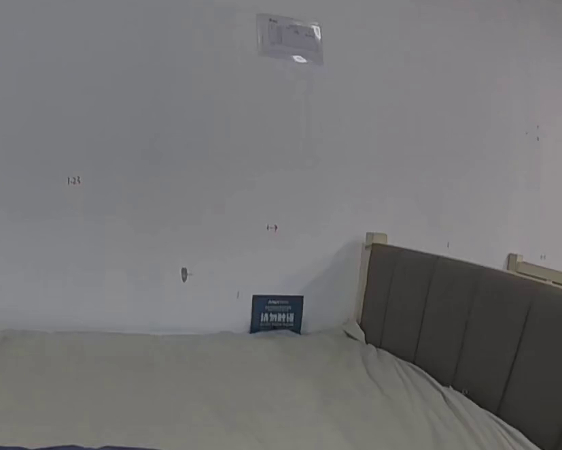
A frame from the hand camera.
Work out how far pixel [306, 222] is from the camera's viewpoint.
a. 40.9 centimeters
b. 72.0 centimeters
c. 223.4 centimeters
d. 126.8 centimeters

d

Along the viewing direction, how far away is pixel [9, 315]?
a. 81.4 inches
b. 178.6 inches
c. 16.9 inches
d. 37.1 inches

d

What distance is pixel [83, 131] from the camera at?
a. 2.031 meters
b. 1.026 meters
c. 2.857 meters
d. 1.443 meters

b

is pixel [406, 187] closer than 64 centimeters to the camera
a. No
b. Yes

a

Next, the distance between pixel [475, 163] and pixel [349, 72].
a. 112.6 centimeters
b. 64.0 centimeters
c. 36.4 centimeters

b

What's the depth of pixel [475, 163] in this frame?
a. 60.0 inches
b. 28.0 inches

a

